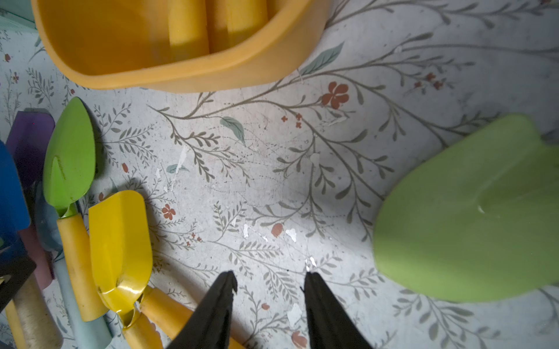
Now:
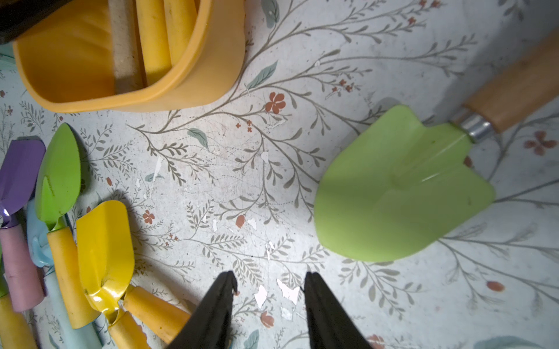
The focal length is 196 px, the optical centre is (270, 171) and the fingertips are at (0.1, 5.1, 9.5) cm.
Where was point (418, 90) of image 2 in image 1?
[537, 95]
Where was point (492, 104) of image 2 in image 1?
out of view
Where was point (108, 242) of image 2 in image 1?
[124, 237]
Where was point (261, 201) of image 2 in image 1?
[305, 211]
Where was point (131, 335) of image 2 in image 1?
[147, 340]
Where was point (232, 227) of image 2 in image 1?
[266, 235]
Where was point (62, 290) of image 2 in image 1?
[73, 280]
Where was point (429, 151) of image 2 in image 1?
[546, 176]
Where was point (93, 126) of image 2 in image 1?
[108, 103]
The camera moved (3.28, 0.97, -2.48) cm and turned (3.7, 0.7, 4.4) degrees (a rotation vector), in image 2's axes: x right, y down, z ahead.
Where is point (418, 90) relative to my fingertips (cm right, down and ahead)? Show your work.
Match in image 1: (537, 95)
Lens distortion: small
With the camera's turn undone = (537, 95) rotated by (-3.7, -0.7, -4.4) degrees = (518, 91)
Disparity in x = 518 - 418 = 100 px
Pixels from centre = 518 - 270 = 248 px
Depth = (focal length * move right - pixels from centre * move ahead) / disparity = (196 * 3.28 - 248 * (-2.48)) / 100 = (642.88 - (-615.04)) / 100 = 1257.92 / 100 = 12.6 cm
Right of the camera: about 9.5 cm
Down from the camera: about -4.9 cm
Offset = (right, down, depth) - fingertips = (9.5, -4.9, 12.6) - (0.1, 5.1, 9.5) = (9.4, -10.0, 3.1) cm
Between the fingers? no
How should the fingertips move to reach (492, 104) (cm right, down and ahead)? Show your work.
Match in image 1: out of view, so can't triangulate
Estimated depth: about 9.8 cm
Right of the camera: about 11.1 cm
Down from the camera: about -3.1 cm
Offset = (right, down, depth) - fingertips = (11.1, -3.1, 9.8) - (0.1, 5.1, 9.5) = (11.0, -8.2, 0.3) cm
Between the fingers? no
